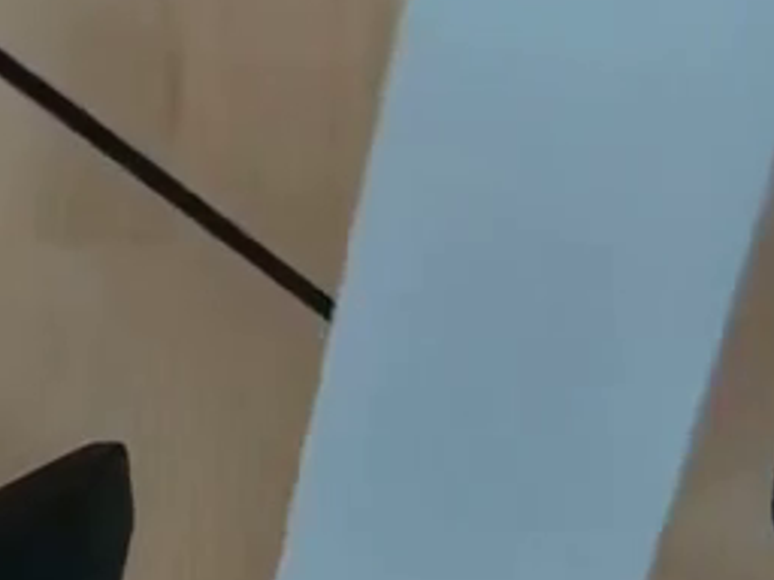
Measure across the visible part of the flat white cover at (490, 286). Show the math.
Real span: about 4.3 cm
Endpoints: (348, 253), (720, 339)
Apparent span = sqrt((720 - 348)^2 + (339 - 253)^2) = 382 px
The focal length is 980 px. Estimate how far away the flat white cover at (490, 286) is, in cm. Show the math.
Distance = focal length * real span / apparent span = 980 * 4.3 / 382 = 11.0 cm
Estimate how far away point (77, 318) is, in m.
0.18
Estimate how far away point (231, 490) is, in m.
0.19
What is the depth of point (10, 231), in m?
0.18
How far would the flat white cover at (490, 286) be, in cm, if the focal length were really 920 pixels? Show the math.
Distance = focal length * real span / apparent span = 920 * 4.3 / 382 = 10.4 cm
